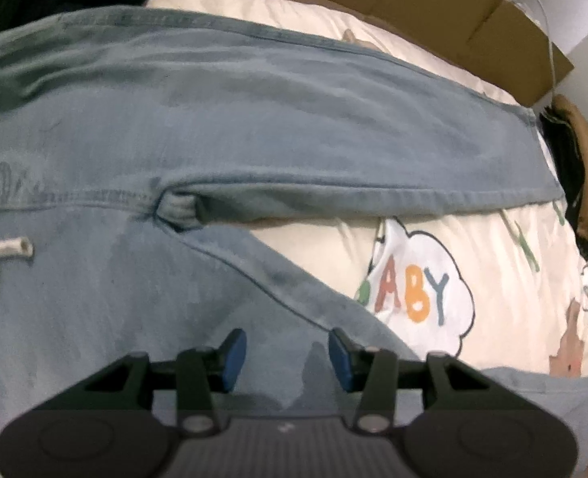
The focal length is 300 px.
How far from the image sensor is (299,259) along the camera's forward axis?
21.3cm

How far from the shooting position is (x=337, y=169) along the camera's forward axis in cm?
22.4

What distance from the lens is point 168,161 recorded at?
7.14 inches

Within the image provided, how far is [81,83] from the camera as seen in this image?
0.193 m

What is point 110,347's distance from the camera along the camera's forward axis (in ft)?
0.445

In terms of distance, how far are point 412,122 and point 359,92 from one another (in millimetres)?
69

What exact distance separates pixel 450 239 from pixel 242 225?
204 mm

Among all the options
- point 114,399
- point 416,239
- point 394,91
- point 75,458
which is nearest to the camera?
point 75,458

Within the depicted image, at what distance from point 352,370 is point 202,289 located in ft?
0.342

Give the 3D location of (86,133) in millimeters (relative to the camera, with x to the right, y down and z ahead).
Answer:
(-154, -84, 175)

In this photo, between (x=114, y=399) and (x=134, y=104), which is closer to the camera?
(x=114, y=399)

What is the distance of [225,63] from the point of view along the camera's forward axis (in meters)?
0.241

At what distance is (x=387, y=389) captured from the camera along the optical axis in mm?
69

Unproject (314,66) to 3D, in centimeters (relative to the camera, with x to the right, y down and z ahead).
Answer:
(2.3, -18.7, 28.4)

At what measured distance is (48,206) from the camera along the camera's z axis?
15.2cm

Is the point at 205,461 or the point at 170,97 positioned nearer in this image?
the point at 205,461

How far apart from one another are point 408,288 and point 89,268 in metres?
0.238
